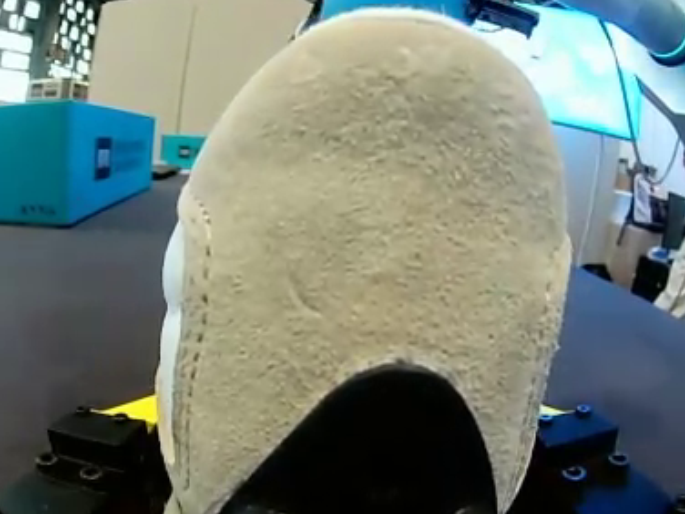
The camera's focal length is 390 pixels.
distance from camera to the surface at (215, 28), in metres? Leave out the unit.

2.03

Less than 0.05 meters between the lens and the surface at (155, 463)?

no

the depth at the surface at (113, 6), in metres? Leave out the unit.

1.95

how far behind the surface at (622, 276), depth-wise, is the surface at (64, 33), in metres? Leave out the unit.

1.54

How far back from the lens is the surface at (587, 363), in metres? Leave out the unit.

0.20

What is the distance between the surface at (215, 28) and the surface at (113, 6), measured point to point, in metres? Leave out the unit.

0.90

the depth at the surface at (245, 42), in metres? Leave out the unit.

2.06

